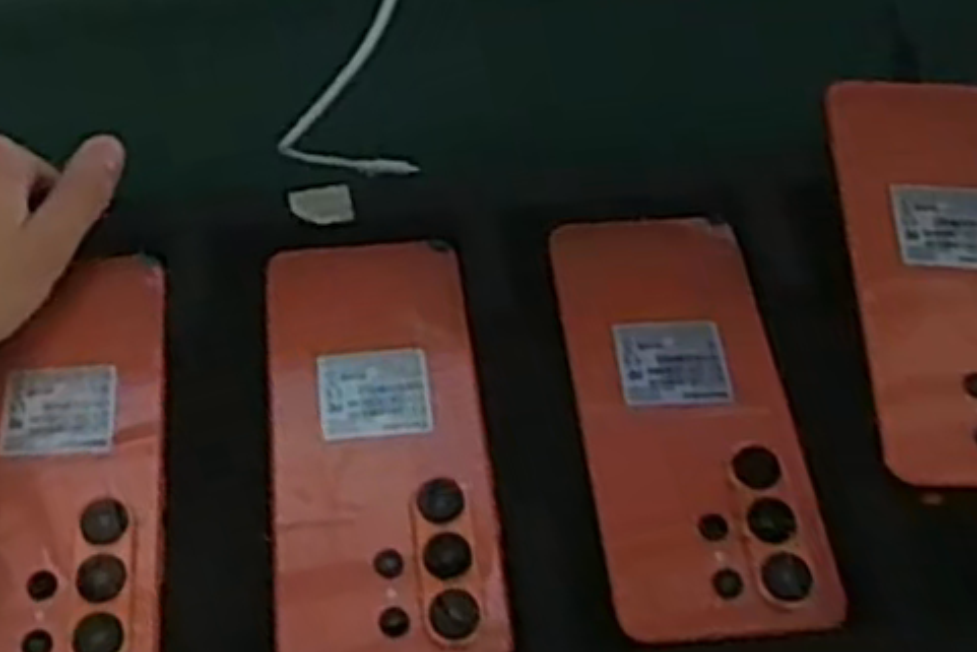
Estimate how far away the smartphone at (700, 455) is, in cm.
46.2
